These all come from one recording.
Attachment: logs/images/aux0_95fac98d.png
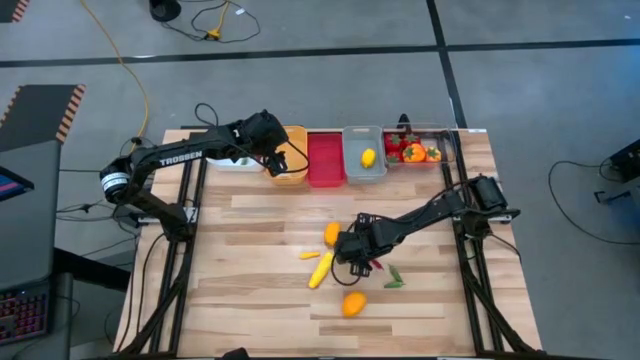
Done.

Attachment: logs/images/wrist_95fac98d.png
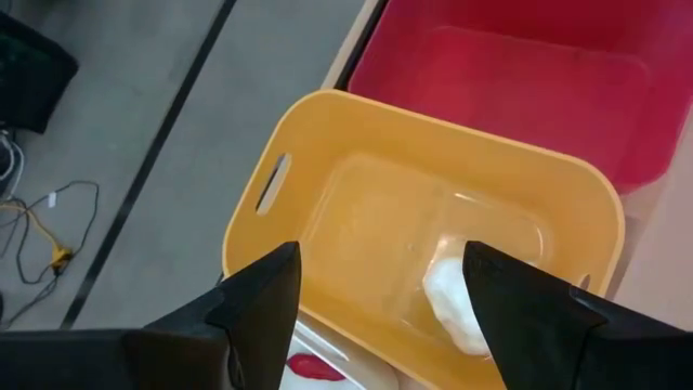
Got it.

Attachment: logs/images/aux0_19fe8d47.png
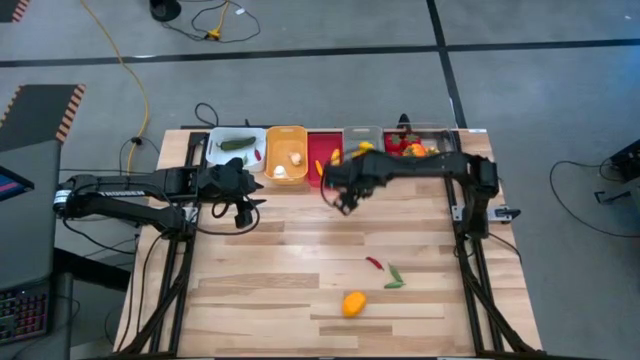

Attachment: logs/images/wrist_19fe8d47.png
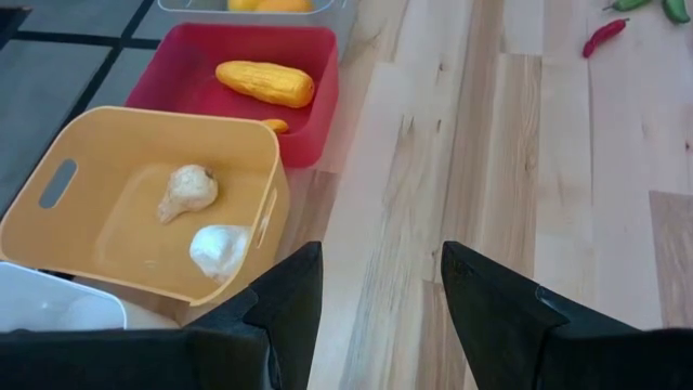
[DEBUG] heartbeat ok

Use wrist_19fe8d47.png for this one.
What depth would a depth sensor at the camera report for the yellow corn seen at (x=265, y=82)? ~35.6 centimeters.
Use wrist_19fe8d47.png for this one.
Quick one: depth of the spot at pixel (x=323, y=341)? ~27.7 centimeters.
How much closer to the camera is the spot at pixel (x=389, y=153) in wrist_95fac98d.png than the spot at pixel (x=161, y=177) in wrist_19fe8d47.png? 8.9 centimeters.
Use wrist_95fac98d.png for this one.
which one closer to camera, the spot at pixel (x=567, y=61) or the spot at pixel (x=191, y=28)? The spot at pixel (x=567, y=61).
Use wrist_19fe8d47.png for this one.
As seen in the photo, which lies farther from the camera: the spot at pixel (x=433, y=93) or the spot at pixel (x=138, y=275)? The spot at pixel (x=433, y=93).
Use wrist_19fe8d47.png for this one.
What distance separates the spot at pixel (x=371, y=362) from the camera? ~26.6 centimeters.
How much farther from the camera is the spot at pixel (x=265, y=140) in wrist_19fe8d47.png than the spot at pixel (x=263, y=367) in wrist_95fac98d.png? 20.9 centimeters.
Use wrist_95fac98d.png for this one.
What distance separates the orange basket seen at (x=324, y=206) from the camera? ~29.5 centimeters.
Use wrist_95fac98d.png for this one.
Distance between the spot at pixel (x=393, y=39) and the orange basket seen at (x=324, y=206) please ~14.3 centimeters.
